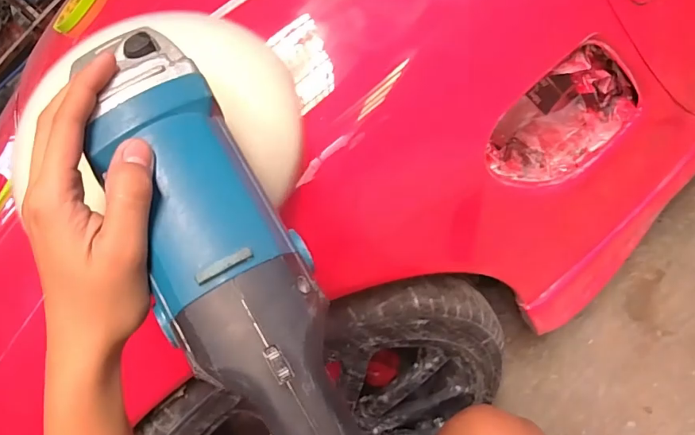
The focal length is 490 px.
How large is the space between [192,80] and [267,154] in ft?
0.407

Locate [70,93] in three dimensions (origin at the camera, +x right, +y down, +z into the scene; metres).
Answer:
(-0.145, -0.072, 0.227)

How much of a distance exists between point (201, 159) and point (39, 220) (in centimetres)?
9.1

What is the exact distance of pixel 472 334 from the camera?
2.164 ft

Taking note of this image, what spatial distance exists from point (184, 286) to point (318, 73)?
303mm

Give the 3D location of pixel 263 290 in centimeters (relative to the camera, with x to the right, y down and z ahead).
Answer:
(-4.0, 3.4, 22.9)

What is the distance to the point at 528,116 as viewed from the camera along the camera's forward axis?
24.71 inches

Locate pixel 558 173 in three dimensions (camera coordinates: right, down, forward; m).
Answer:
(0.277, -0.065, 0.603)

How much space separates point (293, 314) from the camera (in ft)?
0.754

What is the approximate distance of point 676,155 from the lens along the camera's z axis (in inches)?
28.91

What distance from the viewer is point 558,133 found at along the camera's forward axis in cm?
63.2

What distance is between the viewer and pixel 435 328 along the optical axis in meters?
0.616

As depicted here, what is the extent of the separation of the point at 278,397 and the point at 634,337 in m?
0.941

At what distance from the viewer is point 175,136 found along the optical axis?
248mm

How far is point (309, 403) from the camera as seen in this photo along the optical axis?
218 mm

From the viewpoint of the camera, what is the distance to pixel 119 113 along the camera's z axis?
244 millimetres
